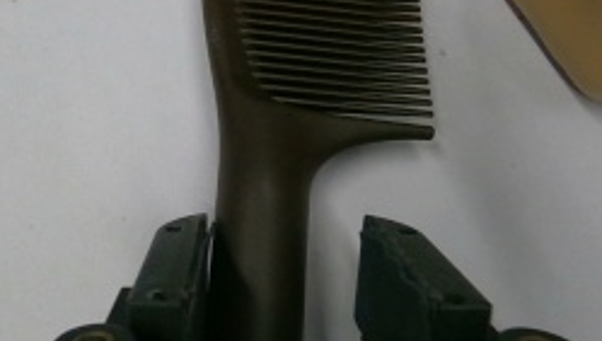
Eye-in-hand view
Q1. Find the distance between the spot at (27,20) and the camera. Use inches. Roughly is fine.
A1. About 5 in from the camera.

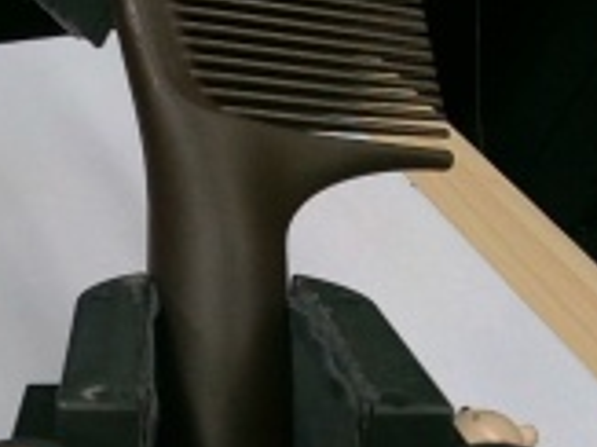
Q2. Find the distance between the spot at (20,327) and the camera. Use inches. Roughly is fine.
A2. About 14 in from the camera.

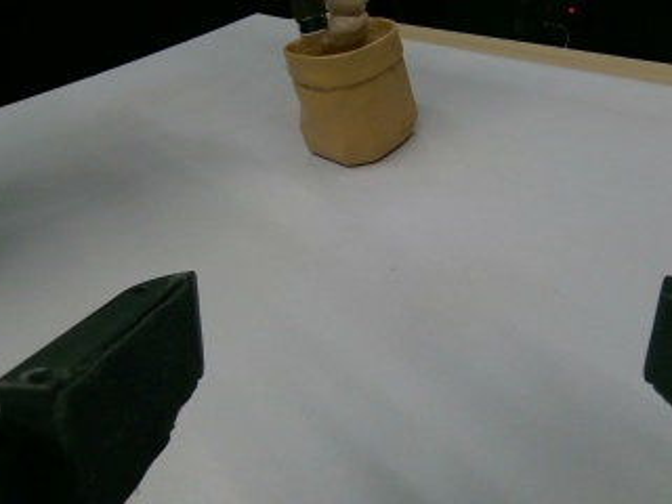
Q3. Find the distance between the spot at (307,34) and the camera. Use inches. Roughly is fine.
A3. About 12 in from the camera.

